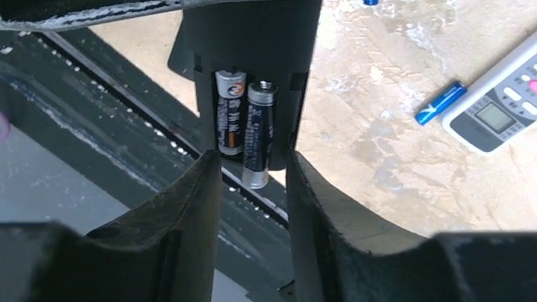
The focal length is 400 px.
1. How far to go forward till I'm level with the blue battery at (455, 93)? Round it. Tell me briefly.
About 5 inches, forward only.
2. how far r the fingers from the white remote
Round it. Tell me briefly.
About 9 inches straight-line.
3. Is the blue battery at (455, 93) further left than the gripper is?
No.
